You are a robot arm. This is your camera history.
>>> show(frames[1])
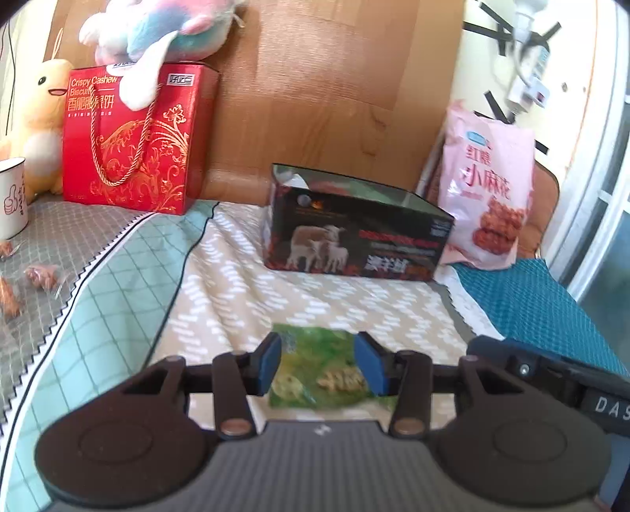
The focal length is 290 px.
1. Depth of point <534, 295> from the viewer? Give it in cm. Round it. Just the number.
37
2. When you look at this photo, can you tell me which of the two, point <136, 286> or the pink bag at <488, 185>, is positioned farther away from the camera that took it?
pink bag at <488, 185>
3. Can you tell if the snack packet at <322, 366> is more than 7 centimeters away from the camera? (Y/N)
Y
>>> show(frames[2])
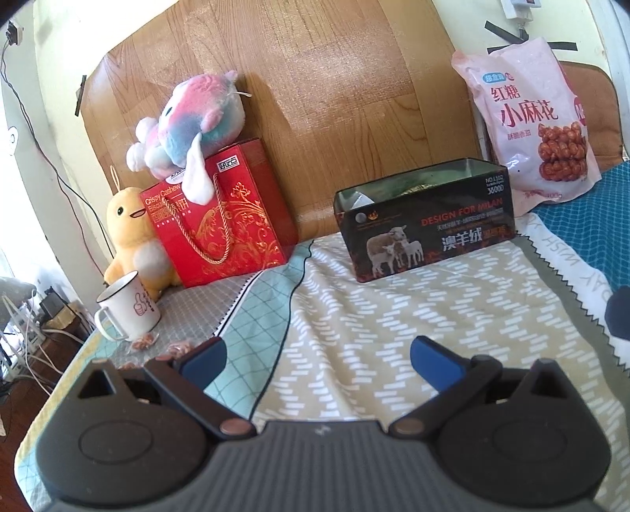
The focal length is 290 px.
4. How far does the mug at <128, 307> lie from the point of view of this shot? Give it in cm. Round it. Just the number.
37
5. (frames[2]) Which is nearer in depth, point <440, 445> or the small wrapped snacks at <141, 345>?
point <440, 445>
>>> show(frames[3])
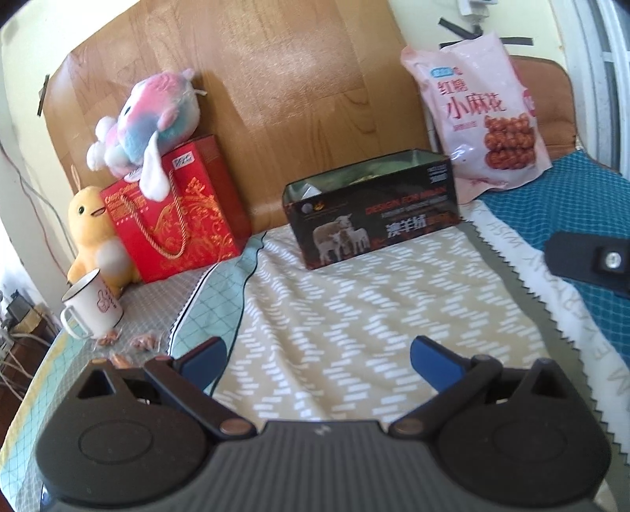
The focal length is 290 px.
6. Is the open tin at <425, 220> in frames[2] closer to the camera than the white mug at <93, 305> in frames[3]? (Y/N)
Y
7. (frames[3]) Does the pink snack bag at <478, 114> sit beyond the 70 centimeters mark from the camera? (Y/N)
N
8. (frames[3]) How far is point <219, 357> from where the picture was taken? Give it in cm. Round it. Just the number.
12
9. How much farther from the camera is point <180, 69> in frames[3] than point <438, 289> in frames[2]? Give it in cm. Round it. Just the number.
12
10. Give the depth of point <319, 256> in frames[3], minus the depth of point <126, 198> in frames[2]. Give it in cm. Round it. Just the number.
-9
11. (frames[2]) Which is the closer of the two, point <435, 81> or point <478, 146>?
point <435, 81>
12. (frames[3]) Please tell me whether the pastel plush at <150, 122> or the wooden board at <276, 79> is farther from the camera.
wooden board
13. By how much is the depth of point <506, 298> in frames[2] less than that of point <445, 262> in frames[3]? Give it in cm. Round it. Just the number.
6
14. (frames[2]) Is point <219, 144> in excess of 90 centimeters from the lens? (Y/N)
N
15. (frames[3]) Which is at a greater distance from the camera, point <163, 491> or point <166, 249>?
point <166, 249>
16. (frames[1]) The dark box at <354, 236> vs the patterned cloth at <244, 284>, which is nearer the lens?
patterned cloth
